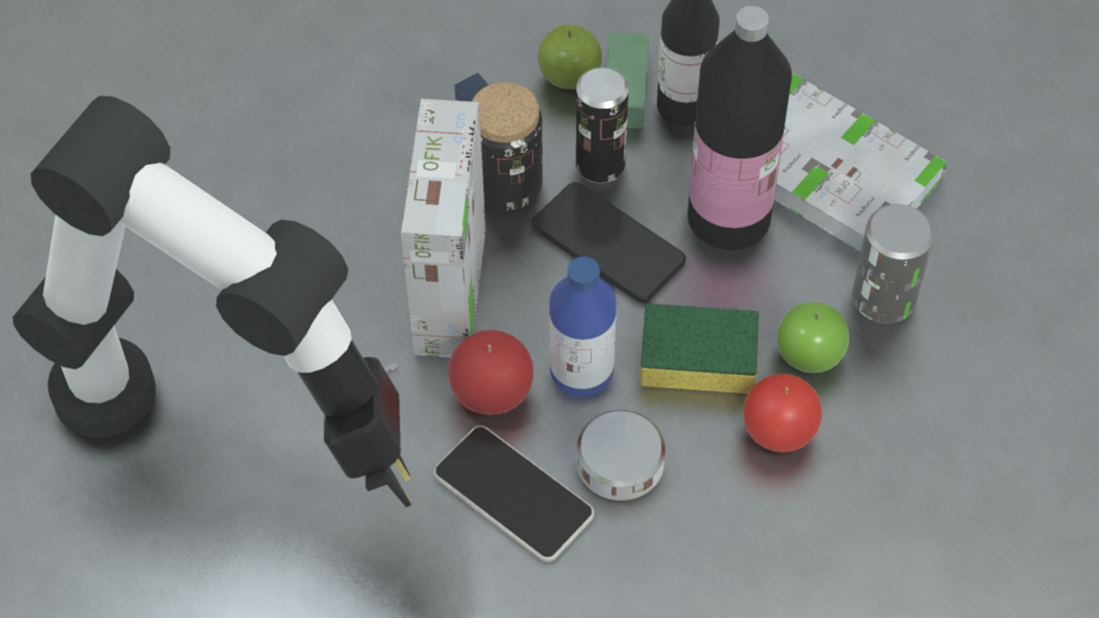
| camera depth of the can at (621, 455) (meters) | 1.96 |
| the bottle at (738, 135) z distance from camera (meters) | 1.97 |
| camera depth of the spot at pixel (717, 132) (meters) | 1.98 |
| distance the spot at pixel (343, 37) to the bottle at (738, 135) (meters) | 0.54 |
